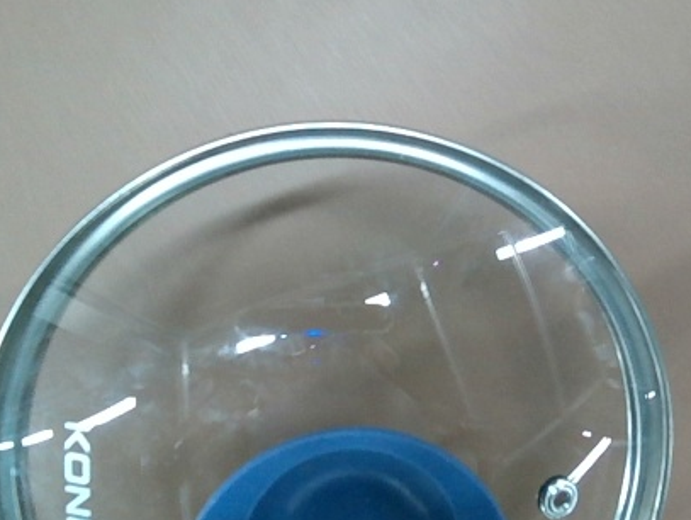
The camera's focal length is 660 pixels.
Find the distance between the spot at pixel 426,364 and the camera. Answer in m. Approx. 0.222 m.
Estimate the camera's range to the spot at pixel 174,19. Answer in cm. Approx. 22.5 cm.
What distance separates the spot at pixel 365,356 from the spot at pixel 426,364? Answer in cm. Approx. 2.1 cm.
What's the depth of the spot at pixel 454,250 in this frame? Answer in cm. Approx. 22.2 cm.
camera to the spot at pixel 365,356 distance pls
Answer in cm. Approx. 22.5 cm.
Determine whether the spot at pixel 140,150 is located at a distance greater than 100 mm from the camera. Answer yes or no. Yes.
